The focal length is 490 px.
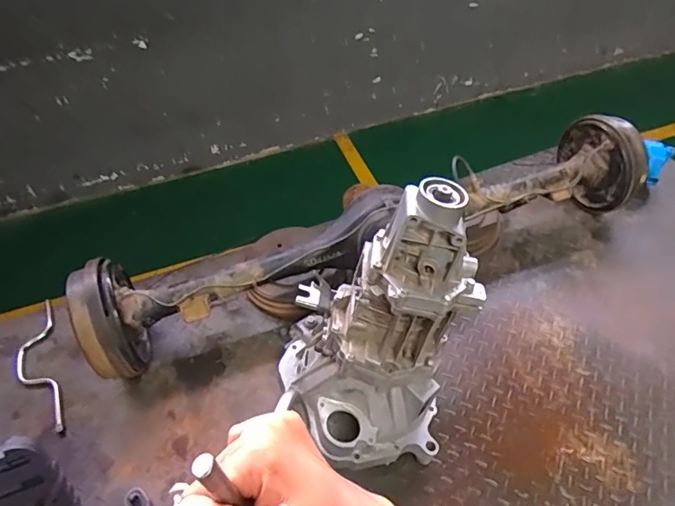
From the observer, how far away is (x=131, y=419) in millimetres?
1071

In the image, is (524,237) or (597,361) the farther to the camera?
(524,237)

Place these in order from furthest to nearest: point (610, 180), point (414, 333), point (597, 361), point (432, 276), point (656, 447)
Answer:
point (610, 180)
point (597, 361)
point (656, 447)
point (414, 333)
point (432, 276)

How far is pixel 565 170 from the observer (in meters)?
1.300

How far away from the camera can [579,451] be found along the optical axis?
0.988 meters

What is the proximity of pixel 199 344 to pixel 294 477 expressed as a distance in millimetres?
939

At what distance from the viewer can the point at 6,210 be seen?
80.30 inches

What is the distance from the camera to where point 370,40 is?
2.505 meters

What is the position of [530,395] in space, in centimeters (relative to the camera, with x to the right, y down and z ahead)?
(42.4, 31.3, 106.8)

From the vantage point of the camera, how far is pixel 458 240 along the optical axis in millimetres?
712

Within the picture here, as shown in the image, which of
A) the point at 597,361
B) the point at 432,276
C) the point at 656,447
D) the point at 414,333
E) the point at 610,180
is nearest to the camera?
the point at 432,276

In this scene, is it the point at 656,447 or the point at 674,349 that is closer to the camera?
the point at 656,447

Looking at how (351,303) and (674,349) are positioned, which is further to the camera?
(674,349)

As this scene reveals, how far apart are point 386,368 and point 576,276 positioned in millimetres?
710

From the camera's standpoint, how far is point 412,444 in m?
0.954

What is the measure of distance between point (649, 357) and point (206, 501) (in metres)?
1.155

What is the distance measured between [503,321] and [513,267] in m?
0.184

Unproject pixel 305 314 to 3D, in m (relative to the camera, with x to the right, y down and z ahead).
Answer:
(-0.075, 0.146, 1.153)

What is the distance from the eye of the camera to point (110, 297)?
95.3 centimetres

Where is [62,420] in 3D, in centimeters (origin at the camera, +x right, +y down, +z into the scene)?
(-58.8, 35.7, 104.0)

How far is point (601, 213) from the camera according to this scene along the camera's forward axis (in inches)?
55.27

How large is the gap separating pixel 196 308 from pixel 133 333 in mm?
136

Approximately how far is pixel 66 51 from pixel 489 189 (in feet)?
5.259
